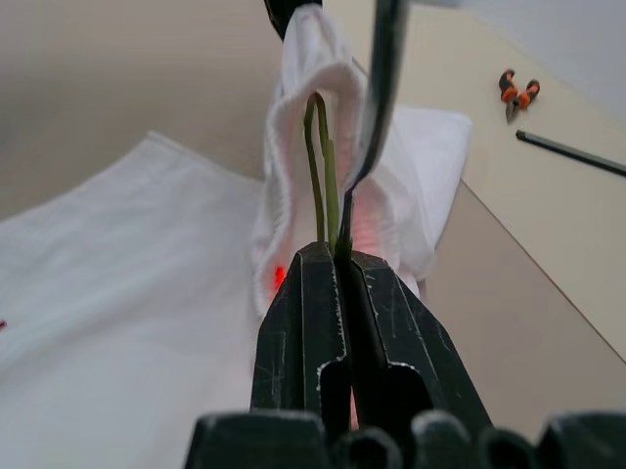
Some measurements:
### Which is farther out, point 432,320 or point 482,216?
Point 482,216

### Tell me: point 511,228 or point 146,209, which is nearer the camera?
Point 146,209

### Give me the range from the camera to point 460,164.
345 mm

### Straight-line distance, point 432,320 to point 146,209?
241 mm

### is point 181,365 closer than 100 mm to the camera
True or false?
False

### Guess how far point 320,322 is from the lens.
63 mm

